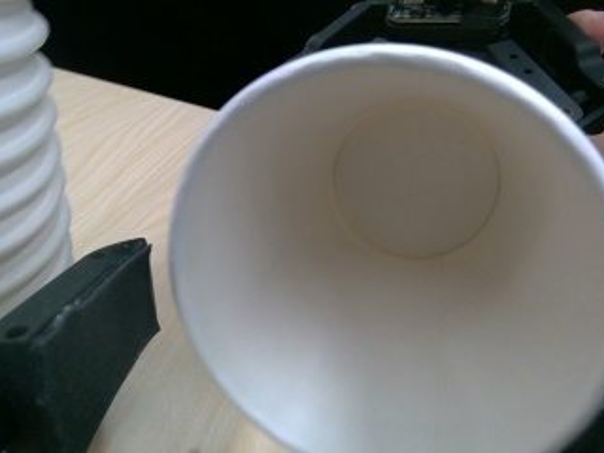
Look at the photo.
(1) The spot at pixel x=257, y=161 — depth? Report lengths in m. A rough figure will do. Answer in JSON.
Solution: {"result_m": 0.09}
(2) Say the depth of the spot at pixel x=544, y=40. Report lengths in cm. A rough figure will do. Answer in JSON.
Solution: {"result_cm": 15}
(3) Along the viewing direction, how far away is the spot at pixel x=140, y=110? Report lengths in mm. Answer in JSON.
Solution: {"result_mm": 476}
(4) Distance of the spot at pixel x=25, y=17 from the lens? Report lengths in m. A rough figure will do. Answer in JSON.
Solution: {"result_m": 0.10}
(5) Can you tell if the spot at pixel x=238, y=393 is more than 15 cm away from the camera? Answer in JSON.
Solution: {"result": false}
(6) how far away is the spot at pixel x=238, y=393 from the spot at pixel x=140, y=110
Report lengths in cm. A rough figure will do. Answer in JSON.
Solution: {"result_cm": 46}
